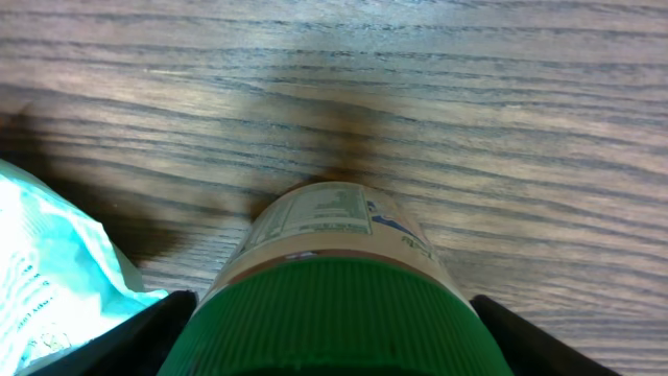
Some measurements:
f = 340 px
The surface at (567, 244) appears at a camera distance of 125 millimeters.
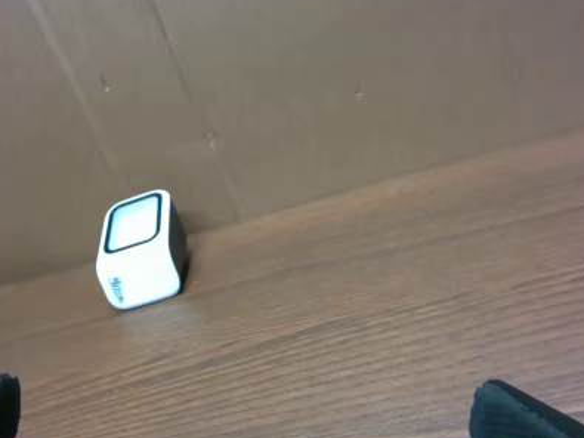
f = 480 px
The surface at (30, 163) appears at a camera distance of 640 millimeters.
